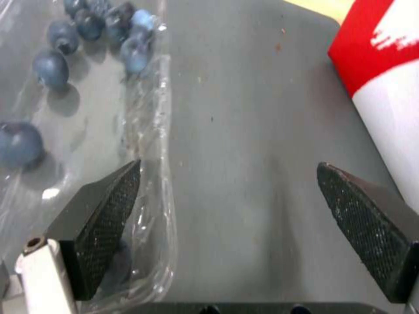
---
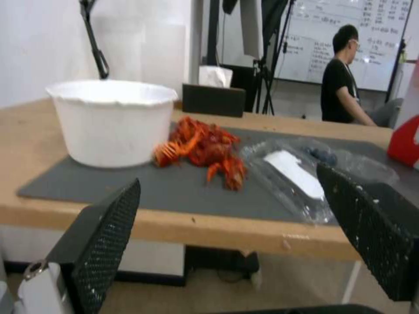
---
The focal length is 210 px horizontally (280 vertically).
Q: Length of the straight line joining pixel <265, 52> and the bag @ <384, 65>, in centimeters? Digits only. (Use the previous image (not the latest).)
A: 10.2
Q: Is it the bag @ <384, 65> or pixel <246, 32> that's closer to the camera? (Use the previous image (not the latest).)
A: bag @ <384, 65>
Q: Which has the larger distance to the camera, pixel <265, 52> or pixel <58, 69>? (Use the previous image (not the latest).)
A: pixel <265, 52>
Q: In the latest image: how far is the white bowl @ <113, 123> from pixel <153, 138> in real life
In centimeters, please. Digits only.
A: 7.1
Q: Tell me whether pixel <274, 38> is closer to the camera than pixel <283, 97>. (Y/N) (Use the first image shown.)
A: N
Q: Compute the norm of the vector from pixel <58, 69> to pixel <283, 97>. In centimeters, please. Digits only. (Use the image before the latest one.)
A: 18.1
